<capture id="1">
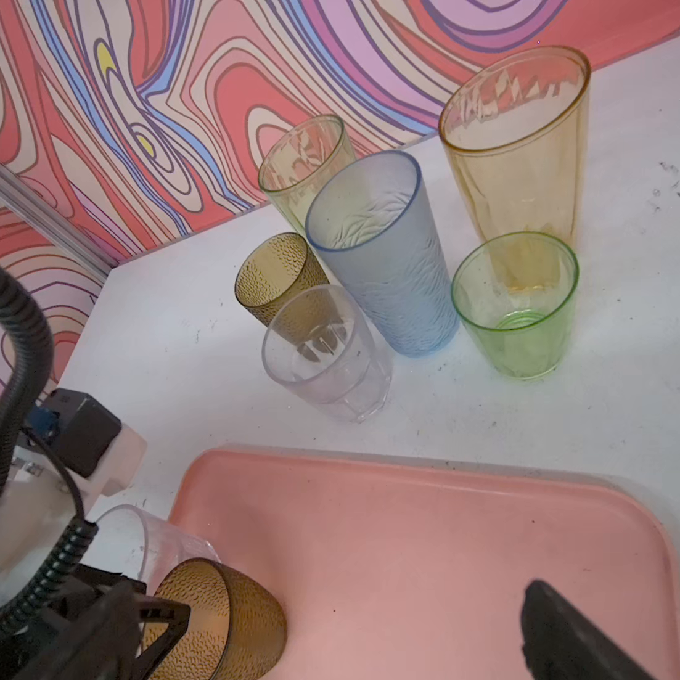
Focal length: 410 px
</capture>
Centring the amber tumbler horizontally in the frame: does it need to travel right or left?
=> right
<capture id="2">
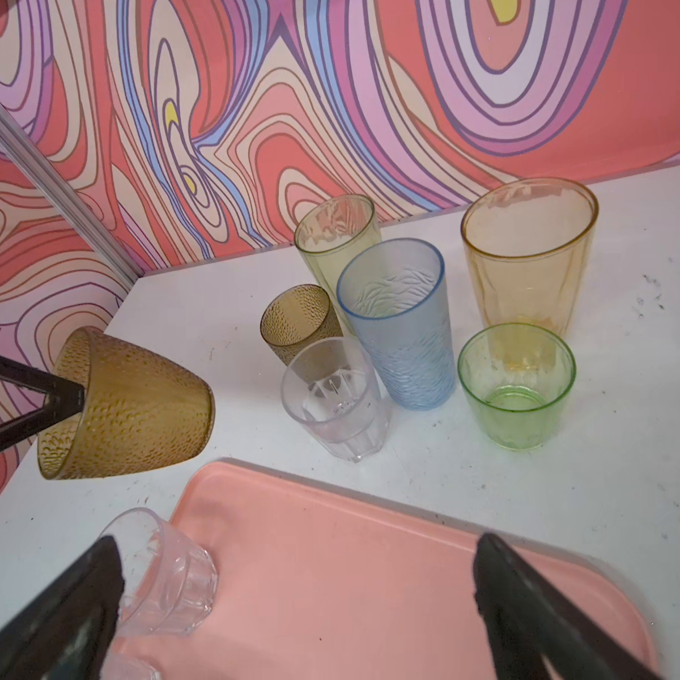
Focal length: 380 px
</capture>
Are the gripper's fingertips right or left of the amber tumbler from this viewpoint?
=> right
